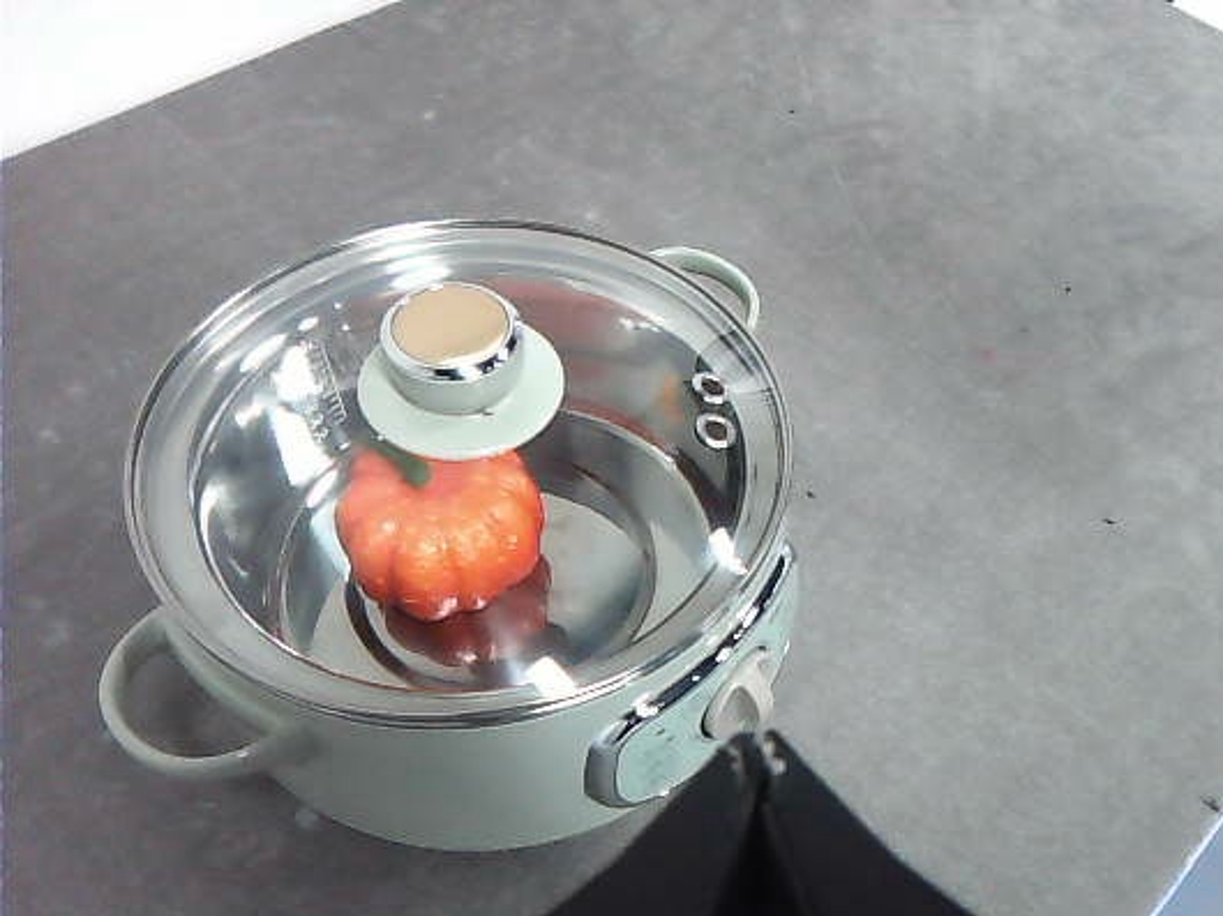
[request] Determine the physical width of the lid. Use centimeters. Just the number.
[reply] 24.1
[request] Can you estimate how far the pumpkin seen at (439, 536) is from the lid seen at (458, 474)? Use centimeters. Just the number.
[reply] 2.4
